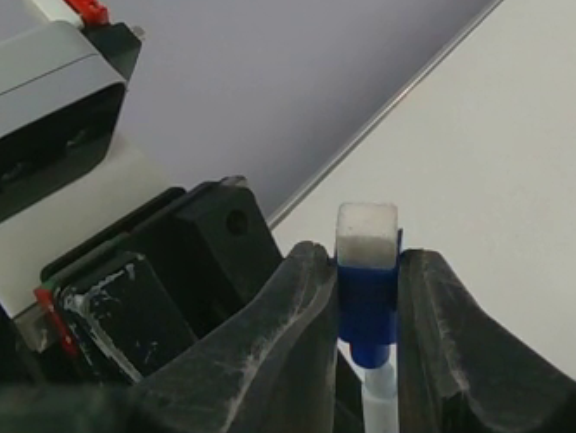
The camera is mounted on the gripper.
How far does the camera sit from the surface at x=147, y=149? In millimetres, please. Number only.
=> 694
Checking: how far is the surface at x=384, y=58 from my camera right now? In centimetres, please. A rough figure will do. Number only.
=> 73
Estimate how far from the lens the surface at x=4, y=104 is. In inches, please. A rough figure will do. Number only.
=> 7
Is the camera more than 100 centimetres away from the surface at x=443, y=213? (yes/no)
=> No
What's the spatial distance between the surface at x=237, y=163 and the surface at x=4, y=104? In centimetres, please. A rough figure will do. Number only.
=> 56
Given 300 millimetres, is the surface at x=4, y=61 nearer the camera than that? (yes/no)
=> Yes
